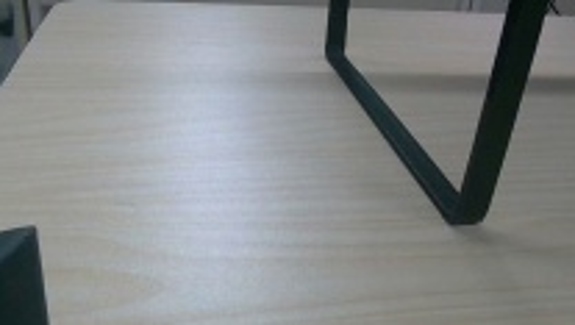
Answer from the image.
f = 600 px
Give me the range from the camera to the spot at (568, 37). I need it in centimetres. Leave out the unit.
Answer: 50.6
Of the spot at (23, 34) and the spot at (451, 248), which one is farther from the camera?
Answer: spot at (23, 34)
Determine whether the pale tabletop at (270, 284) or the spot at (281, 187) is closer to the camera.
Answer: pale tabletop at (270, 284)
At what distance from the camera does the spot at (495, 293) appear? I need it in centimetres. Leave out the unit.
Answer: 19.0
